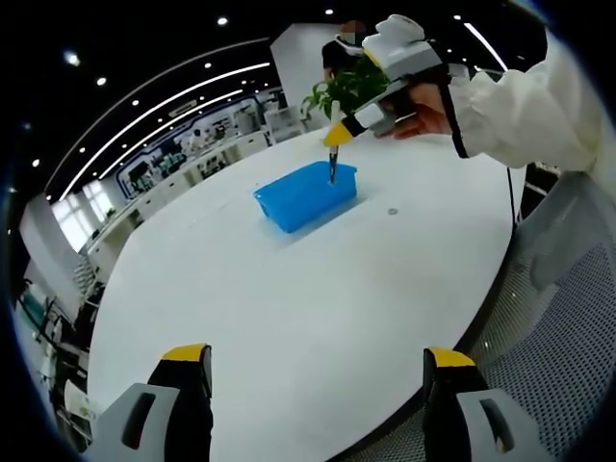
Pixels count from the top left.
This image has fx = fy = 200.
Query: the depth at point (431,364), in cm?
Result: 7.7 cm
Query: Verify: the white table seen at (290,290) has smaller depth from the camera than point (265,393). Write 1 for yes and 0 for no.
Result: 0
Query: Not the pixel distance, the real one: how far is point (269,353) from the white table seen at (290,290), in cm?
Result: 8.2 cm
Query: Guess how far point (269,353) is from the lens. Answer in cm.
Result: 18.0 cm
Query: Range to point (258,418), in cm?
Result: 12.9 cm
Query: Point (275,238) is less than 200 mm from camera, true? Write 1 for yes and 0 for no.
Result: 0
